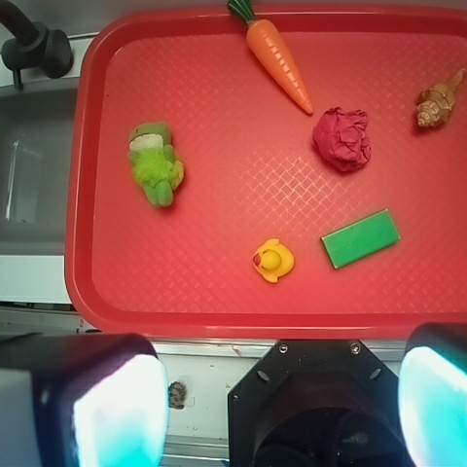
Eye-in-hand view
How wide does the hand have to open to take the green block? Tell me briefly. Probably around 1.2 inches.
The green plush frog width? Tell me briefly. Maybe 1.6 inches.
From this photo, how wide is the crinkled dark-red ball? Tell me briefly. Around 1.9 inches across.
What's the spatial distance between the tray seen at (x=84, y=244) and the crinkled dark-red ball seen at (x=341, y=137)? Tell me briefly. Roughly 10.0 inches in a straight line.
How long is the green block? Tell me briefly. I'd guess 2.5 inches.
